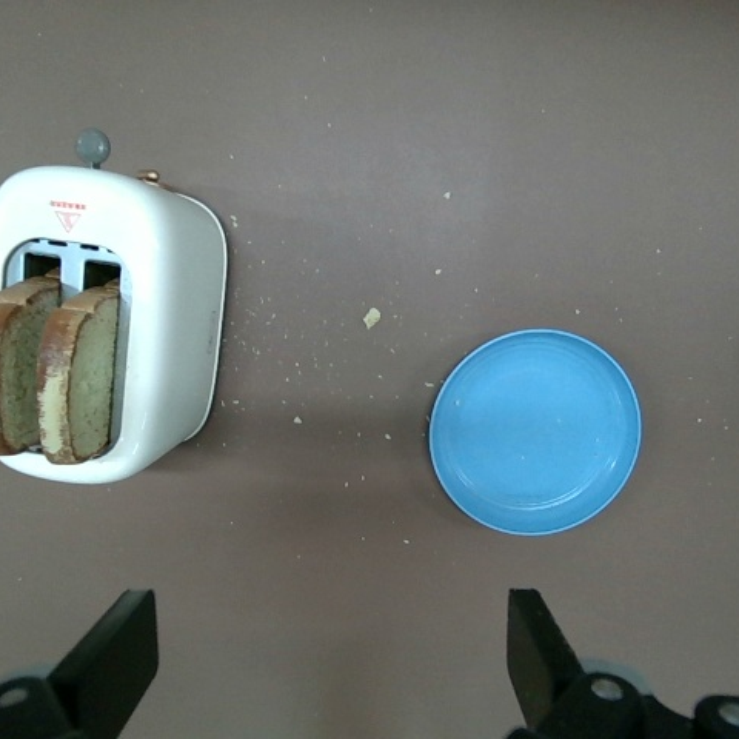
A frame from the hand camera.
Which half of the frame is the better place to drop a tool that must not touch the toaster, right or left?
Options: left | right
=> right
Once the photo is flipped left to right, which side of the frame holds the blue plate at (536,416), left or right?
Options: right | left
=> left
